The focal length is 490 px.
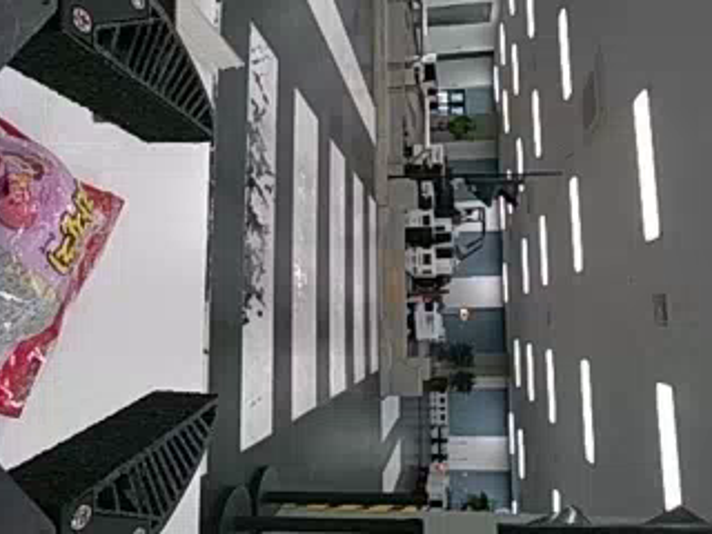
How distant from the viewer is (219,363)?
2.233 metres

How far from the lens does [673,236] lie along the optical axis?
3.454 meters

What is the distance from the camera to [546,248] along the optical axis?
816.6cm

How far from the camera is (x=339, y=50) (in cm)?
472.0

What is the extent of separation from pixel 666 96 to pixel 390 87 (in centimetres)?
440.4

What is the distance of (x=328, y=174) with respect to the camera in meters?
4.214

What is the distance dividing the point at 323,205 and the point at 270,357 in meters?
1.595

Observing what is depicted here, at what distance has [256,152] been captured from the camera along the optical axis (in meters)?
2.713

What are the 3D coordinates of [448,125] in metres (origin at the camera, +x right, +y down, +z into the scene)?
(2.620, -3.978, 13.408)

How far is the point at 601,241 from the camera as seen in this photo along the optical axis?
5.180m

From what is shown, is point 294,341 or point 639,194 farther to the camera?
point 639,194

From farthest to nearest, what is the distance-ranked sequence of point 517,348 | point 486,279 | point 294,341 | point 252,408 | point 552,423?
point 486,279
point 517,348
point 552,423
point 294,341
point 252,408

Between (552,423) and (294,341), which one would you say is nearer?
(294,341)

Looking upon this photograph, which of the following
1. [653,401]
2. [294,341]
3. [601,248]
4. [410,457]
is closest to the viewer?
[294,341]

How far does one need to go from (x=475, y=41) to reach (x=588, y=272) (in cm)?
913.6

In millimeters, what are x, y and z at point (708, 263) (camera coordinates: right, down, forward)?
(2292, -21, 2943)

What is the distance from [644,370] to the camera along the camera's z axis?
13.310 ft

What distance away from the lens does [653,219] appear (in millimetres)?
3744

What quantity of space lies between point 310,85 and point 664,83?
9.011ft

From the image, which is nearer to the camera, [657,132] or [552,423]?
[657,132]

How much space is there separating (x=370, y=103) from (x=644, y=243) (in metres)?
3.869

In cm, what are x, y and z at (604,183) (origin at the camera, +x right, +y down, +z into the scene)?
(268.9, -90.4, 501.3)

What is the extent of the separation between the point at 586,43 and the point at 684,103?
2763 mm
